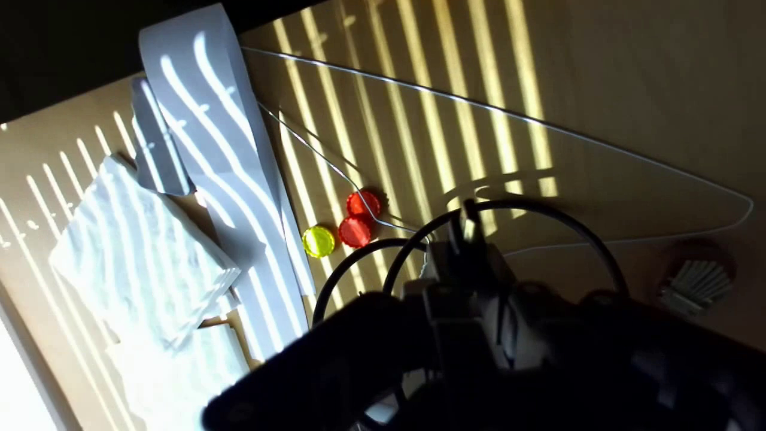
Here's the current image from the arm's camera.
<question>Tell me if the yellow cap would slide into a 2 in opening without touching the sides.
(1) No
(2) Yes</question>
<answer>2</answer>
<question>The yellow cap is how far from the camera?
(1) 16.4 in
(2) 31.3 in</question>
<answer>1</answer>
